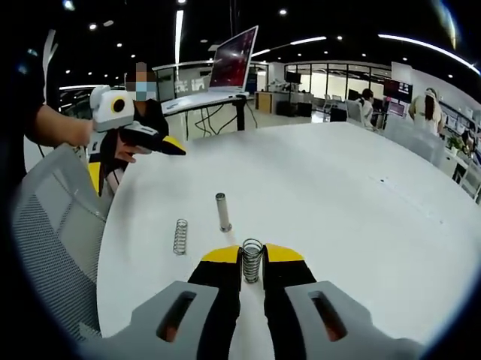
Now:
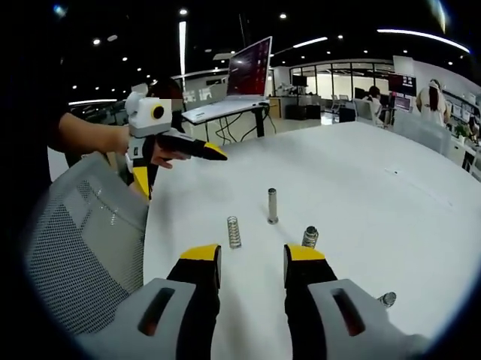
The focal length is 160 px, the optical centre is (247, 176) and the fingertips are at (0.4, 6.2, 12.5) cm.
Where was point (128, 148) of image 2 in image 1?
[89, 142]
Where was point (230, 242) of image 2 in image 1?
[174, 248]
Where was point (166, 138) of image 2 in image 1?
[128, 132]
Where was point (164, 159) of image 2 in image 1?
[128, 153]
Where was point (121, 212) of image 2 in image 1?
[88, 205]
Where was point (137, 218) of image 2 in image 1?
[102, 211]
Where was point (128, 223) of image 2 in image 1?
[94, 215]
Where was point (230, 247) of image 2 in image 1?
[174, 253]
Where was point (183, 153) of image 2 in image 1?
[144, 147]
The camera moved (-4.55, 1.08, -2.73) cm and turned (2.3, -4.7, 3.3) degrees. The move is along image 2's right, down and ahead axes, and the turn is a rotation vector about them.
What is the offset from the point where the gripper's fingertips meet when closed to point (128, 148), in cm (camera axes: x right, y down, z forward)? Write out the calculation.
Same point in image 1: (89, 142)
Lens distortion: too large to triangulate
Estimated depth ~ 19.6 cm
Right of the camera ~ -18.5 cm
Down from the camera ~ -4.5 cm
From the fingertips = (right, down, depth) - fingertips = (-18.5, -4.5, 19.6) - (0.4, 6.2, 12.5) = (-18.9, -10.7, 7.1) cm
Would the fingertips close on that exact spot? no
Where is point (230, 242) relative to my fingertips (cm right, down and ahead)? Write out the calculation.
Same point in image 1: (174, 248)
Lens distortion: too large to triangulate
Estimated depth ~ 20.6 cm
Right of the camera ~ -2.3 cm
Down from the camera ~ 9.1 cm
From the fingertips = (right, down, depth) - fingertips = (-2.3, 9.1, 20.6) - (0.4, 6.2, 12.5) = (-2.7, 2.9, 8.1) cm
Would the fingertips close on that exact spot? no
